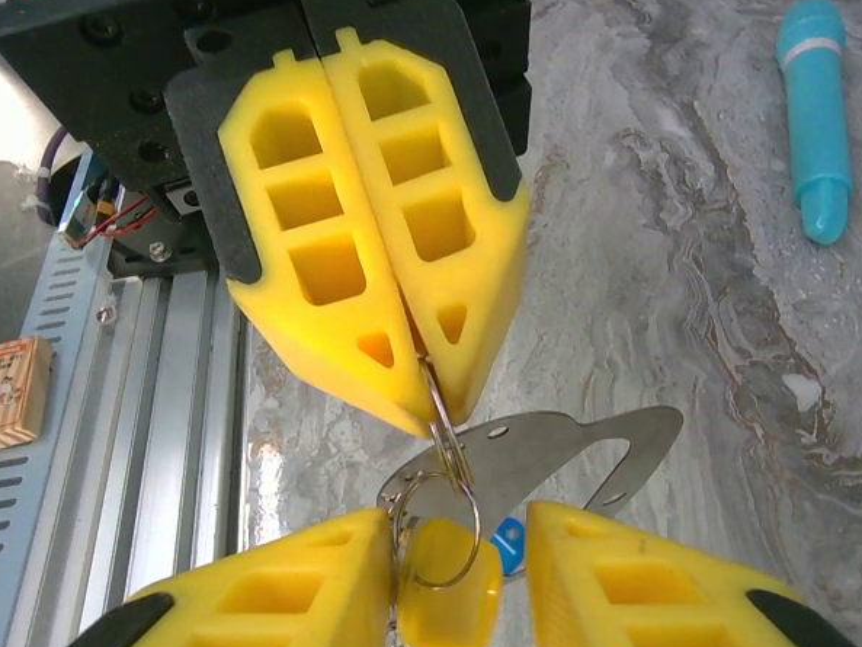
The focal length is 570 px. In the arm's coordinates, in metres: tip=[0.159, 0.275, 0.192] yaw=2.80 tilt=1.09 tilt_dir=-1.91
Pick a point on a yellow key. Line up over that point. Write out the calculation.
Yellow key: at (449, 621)
Where the gripper would land: (461, 540)
Offset right in the picture ≈ -0.002 m
Offset up in the picture ≈ -0.012 m
Picture right, in the arm's axes = (cos(yaw), sin(yaw)) = (cos(2.80), sin(2.80)) = (-0.942, 0.335)
Picture up, in the arm's axes = (-sin(yaw), cos(yaw)) = (-0.335, -0.942)
Move = offset right × picture right + offset up × picture up = -0.002 × (-0.942, 0.335) + (-0.012) × (-0.335, -0.942) = (0.006, 0.011) m
New position = tip + move = (0.159, 0.275) + (0.006, 0.011) = (0.165, 0.286) m
Length of the move = √(0.006² + 0.011²) = 0.013 m
Lined up to begin with (within 0.02 m)? 0.013 < 0.02, so yes
